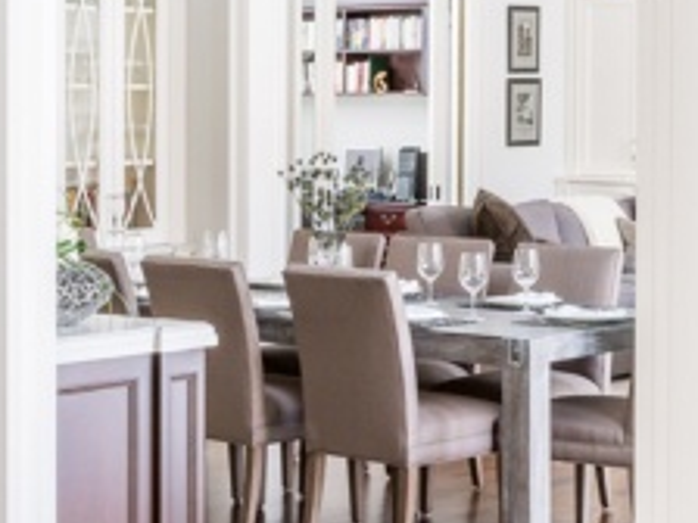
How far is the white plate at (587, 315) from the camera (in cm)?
657.4
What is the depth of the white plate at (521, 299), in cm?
698.4
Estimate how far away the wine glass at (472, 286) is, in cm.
679.3
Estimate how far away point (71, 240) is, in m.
4.777
